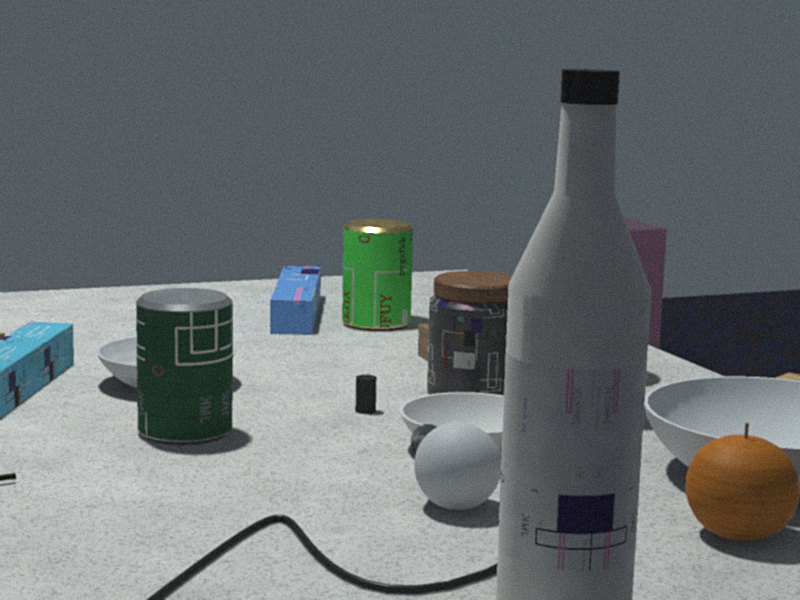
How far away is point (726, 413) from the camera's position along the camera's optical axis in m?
1.100

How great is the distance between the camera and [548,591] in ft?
2.450

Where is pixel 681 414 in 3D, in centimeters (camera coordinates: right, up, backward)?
(21.8, -8.9, -108.3)

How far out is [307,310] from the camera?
1.442m

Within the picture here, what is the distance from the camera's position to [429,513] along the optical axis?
937 mm

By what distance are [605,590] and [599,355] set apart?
13.1 centimetres

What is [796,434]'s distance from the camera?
1085 mm

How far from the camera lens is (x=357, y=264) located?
4.791 ft

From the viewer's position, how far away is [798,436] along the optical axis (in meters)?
1.083

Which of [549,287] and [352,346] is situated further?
[352,346]

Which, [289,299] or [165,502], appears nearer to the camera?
[165,502]

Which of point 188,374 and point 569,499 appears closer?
point 569,499

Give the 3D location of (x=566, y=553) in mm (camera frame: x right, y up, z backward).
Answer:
(88, -134, -740)

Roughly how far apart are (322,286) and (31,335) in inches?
20.47

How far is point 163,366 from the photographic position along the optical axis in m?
1.055

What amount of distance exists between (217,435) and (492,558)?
0.298 meters

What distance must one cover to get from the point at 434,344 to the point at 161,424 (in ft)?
0.830

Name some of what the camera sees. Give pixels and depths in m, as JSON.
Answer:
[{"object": "jar", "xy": [468, 332], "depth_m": 1.169}, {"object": "bottle", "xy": [575, 374], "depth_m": 0.721}]
